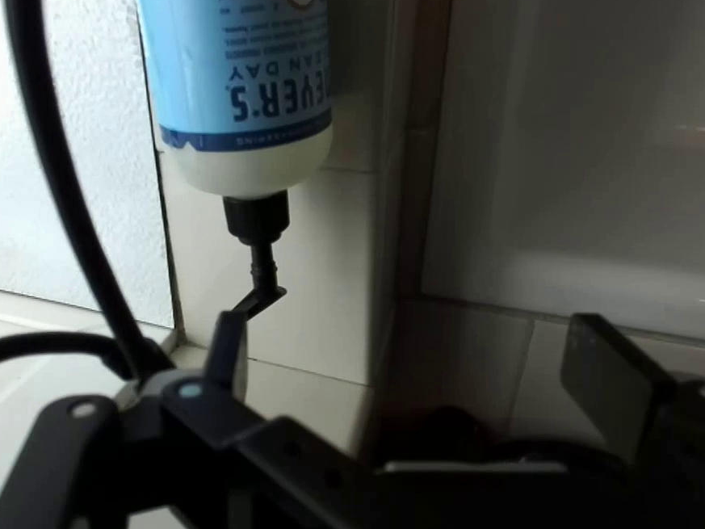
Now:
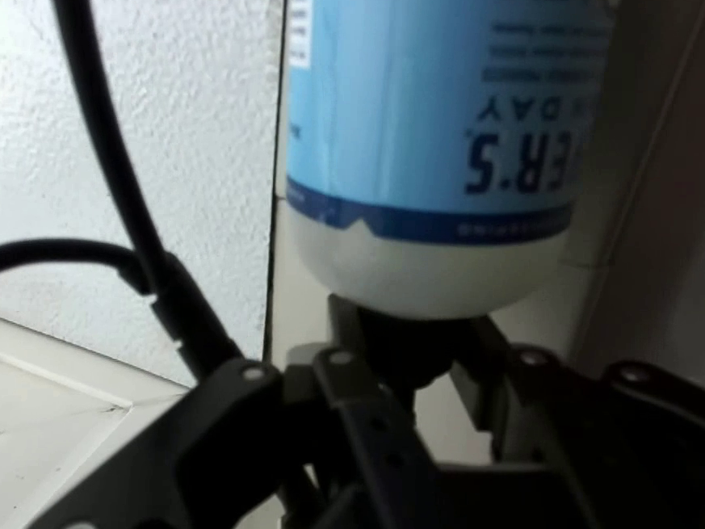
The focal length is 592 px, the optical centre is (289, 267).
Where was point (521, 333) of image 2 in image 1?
[336, 230]
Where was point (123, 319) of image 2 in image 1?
[64, 268]
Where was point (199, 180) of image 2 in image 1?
[102, 146]
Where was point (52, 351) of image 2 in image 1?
[13, 303]
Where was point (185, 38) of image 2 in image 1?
[76, 42]
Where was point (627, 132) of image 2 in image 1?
[365, 75]
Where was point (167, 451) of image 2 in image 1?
on the gripper
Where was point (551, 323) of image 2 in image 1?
[353, 219]
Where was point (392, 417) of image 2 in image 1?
on the gripper
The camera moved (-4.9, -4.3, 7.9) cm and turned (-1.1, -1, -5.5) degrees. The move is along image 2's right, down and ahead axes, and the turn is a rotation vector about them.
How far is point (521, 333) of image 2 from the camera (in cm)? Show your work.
In image 1: (336, 230)
Lens distortion: small
Corrected for the turn = (336, 230) rotated by (1.1, 1, 5.5) degrees = (350, 224)
Shift in x = 350 − 521 = -171 px
Pixels from centre = 350 − 289 = 61 px
Depth = (focal length × move right − pixels from centre × move ahead) / shift = (592 × (-4.9) − 61 × 7.9) / (-171) = (-2900.8 − 481.9) / (-171) = -3382.7 / (-171) = 19.8 cm
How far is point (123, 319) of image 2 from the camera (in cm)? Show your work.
In image 1: (64, 268)
Lens distortion: small
Corrected for the turn = (64, 268) rotated by (1.1, 1, 5.5) degrees = (77, 236)
Shift in y = 236 − 319 = -83 px
Pixels from centre = 236 − 267 = -31 px
Depth = (focal length × move down − pixels from centre × move ahead) / shift = (592 × (-4.3) − (-31) × 7.9) / (-83) = (-2545.6 − (-244.9)) / (-83) = -2300.7 / (-83) = 27.7 cm
